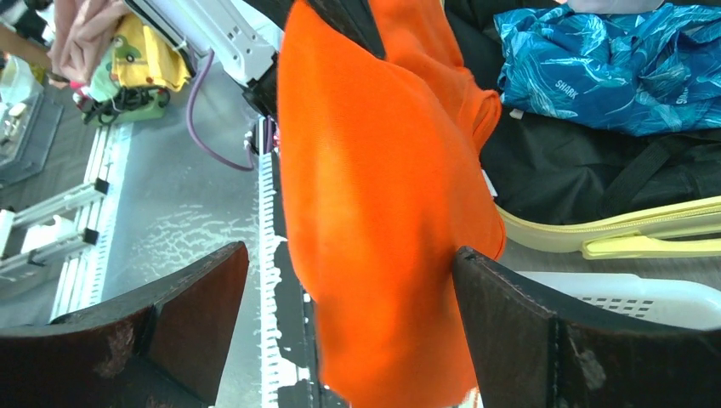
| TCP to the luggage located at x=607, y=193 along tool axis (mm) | 162 |
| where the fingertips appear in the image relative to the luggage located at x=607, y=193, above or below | below |
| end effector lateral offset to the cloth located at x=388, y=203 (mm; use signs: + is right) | 14 |
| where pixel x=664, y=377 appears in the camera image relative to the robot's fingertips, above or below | below |
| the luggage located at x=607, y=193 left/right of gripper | right |
